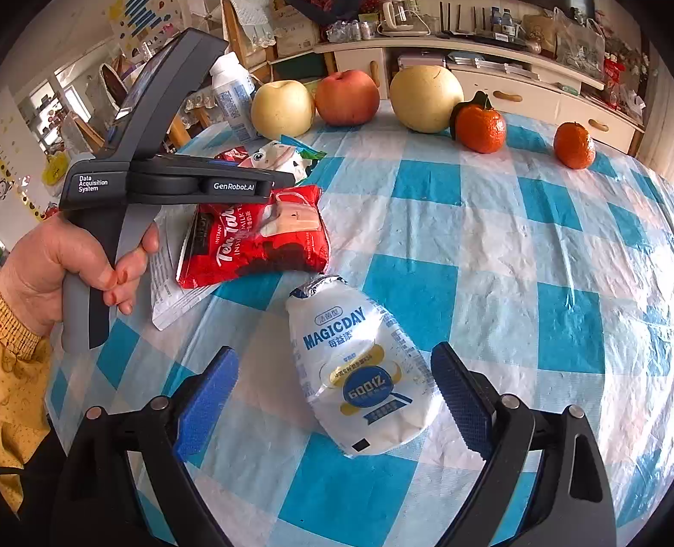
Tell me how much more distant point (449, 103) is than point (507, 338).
~8.0 centimetres.
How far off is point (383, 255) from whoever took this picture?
~16.9 centimetres.
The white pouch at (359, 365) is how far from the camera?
~11.7 centimetres.
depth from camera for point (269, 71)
~114.5 centimetres.
